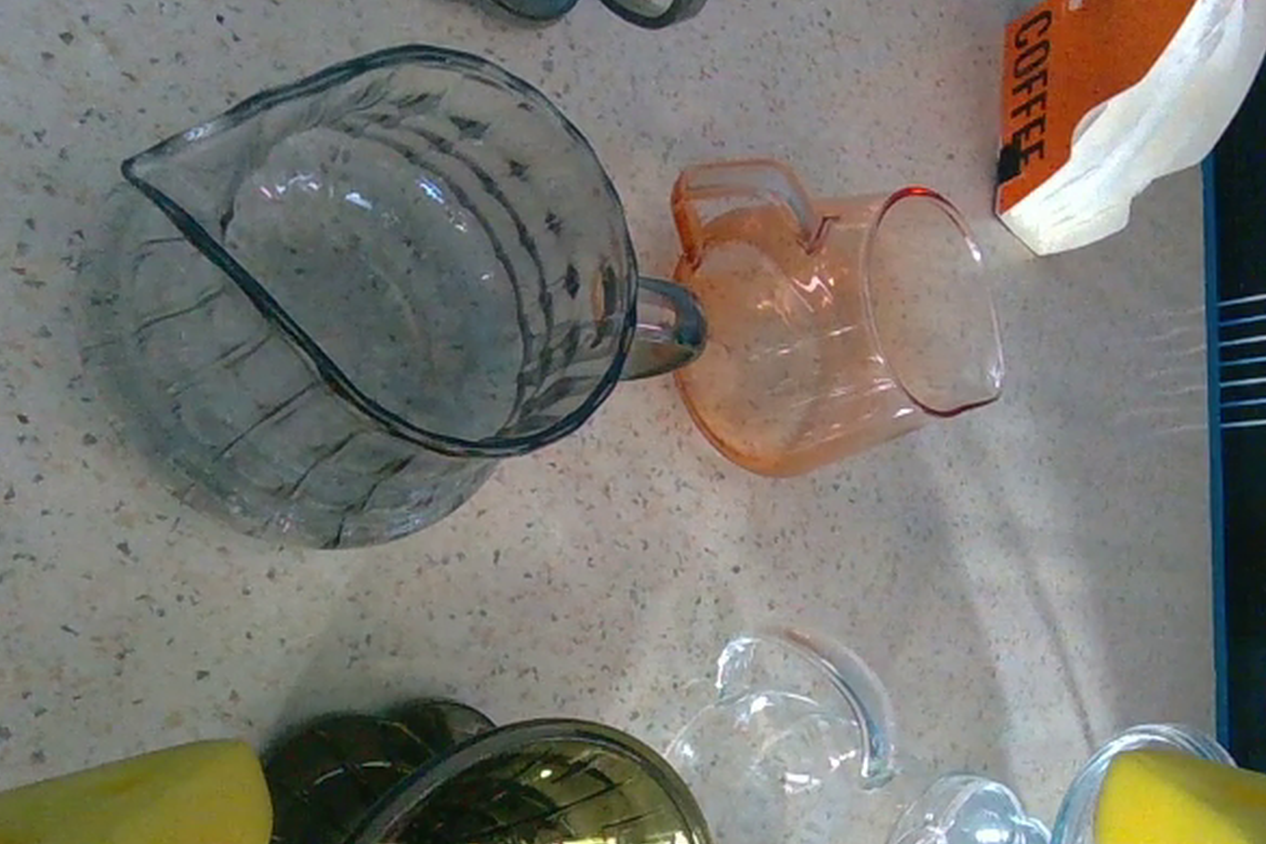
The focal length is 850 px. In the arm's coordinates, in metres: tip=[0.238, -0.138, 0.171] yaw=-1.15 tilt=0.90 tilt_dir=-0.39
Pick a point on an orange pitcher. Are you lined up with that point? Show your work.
Orange pitcher: pixel (851, 319)
Spot straight below the gripper: (252, 663)
Offset right in the image ≈ 0.143 m
Offset up in the image ≈ 0.100 m
Image right, in the arm's axes = (cos(yaw), sin(yaw)) = (cos(-1.15), sin(-1.15)) = (0.408, -0.913)
Image up, in the arm's axes = (-sin(yaw), cos(yaw)) = (0.913, 0.408)
Move = offset right * image right + offset up * image up = 0.143 * (0.408, -0.913) + 0.100 * (0.913, 0.408) = (0.150, -0.090) m
Target = tip + move = (0.238, -0.138) + (0.150, -0.090) = (0.388, -0.228) m
Length of the move = sqrt(0.150^2 + (-0.090)^2) = 0.175 m
Lined up (within 0.02 m)? 0.175 >= 0.02, so no
